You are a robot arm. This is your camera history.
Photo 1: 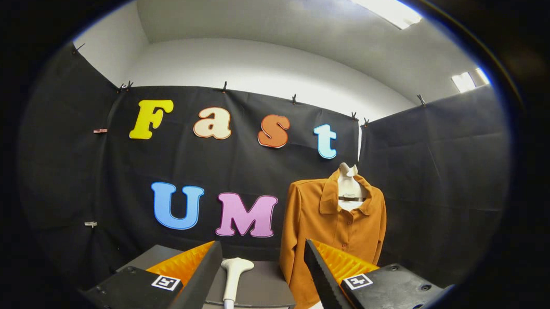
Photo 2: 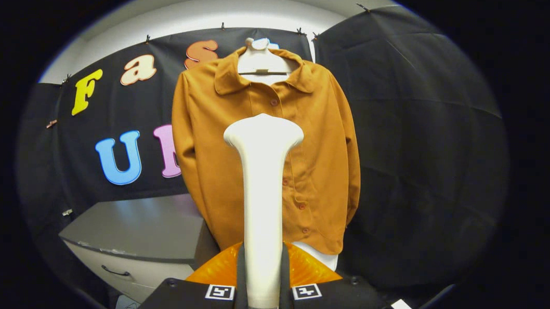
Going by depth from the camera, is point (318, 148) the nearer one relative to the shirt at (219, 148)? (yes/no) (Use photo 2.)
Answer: No
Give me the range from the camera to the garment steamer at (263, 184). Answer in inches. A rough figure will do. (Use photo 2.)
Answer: 5 inches.
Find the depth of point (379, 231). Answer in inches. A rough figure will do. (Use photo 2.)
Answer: 25 inches or so.
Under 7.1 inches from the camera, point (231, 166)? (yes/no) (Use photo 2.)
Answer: No
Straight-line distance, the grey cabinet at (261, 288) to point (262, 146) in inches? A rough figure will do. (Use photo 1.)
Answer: About 34 inches apart.
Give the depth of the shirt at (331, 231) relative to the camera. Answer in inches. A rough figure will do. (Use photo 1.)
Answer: Approximately 18 inches.
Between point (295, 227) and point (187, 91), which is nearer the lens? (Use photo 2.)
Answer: Point (187, 91) is the nearer one.
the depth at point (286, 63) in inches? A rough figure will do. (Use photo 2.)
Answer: Around 15 inches.
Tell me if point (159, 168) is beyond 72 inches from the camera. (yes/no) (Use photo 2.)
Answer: No
